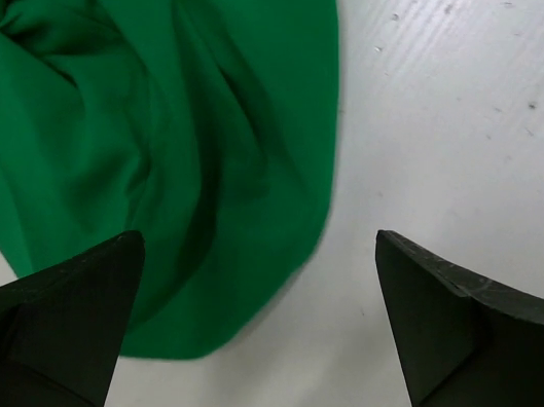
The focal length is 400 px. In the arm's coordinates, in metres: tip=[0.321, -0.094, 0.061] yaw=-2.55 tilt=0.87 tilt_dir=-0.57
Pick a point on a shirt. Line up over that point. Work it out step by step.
Shirt: pixel (146, 98)
Where the gripper would land: (293, 223)
Error right in the image ≈ -0.057 m
Error up in the image ≈ 0.057 m
Image right, in the arm's axes = (cos(yaw), sin(yaw)) = (cos(-2.55), sin(-2.55)) = (-0.830, -0.558)
Image up, in the arm's axes = (-sin(yaw), cos(yaw)) = (0.558, -0.830)
Move = error right × image right + error up × image up = -0.057 × (-0.830, -0.558) + 0.057 × (0.558, -0.830) = (0.079, -0.016) m
Target = tip + move = (0.321, -0.094) + (0.079, -0.016) = (0.400, -0.110) m
Distance to move = √(0.079² + (-0.016)²) = 0.081 m
Lined up already (within 0.02 m)? 0.081 ≥ 0.02, so no
